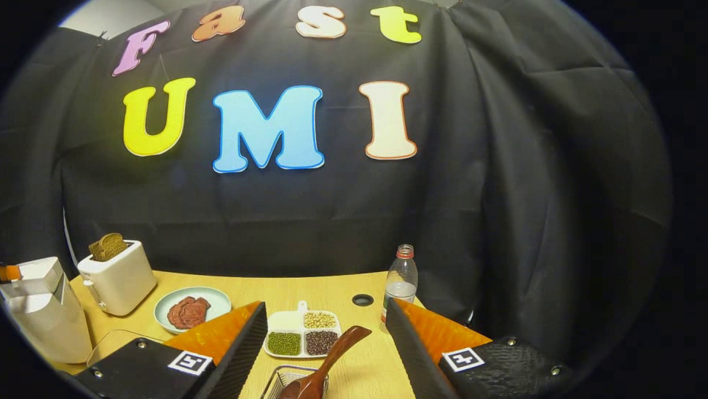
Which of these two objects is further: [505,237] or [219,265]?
[219,265]

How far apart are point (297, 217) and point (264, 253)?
0.177m

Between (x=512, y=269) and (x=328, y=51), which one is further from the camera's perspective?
(x=328, y=51)

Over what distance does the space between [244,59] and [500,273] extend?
1.163 metres

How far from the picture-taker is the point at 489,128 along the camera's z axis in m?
0.656

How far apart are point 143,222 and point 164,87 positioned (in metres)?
0.598

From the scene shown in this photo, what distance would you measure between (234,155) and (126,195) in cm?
51.2

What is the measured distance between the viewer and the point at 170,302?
39.7cm

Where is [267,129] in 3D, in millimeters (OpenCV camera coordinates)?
(-263, -251, 663)

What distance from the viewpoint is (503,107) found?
60.5 centimetres

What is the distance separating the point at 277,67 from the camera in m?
0.648

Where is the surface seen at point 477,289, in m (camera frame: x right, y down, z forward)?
(0.454, 0.355, 0.695)

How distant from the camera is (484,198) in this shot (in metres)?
0.698

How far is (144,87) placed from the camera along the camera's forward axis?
52.3 centimetres

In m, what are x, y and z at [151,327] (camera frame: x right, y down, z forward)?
(-0.447, 0.336, 0.298)

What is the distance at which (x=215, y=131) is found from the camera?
633mm

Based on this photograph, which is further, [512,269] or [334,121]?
[334,121]

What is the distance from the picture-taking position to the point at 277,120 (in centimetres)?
66.6

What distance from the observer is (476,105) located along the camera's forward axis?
0.692 m

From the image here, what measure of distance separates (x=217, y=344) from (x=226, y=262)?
2.414 ft

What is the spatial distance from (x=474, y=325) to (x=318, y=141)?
0.913m
